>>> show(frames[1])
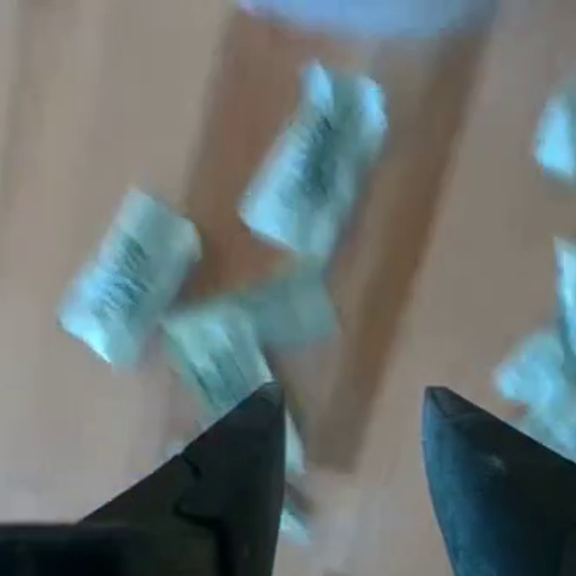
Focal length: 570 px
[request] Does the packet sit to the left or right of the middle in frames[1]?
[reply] Left.
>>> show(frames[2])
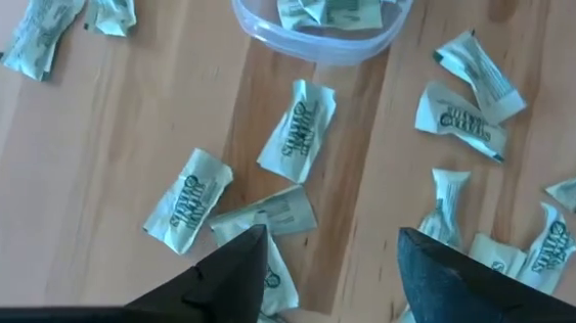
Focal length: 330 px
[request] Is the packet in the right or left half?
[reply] Left.
